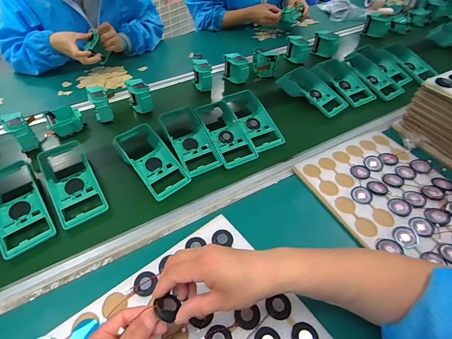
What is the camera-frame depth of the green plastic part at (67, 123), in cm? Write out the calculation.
Opposite edges: (48, 128), (82, 115)
Real size across the view ≈ 8.9 cm
Size in the image = √((82 - 48)² + (128 - 115)²) = 36 px
Focal length ≈ 270 px
Distance = focal length × real size / size in the image = 270 × 8.9 / 36 = 66.8 cm
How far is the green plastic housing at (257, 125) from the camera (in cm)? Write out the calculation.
Opposite edges: (236, 92), (273, 148)
Real size across the view ≈ 16.0 cm
Size in the image = √((273 - 236)² + (148 - 92)²) = 67 px
Distance = focal length × real size / size in the image = 270 × 16.0 / 67 = 64.5 cm
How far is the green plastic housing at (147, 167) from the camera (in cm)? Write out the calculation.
Opposite edges: (127, 131), (175, 192)
Real size across the view ≈ 16.2 cm
Size in the image = √((175 - 127)² + (192 - 131)²) = 78 px
Distance = focal length × real size / size in the image = 270 × 16.2 / 78 = 56.1 cm
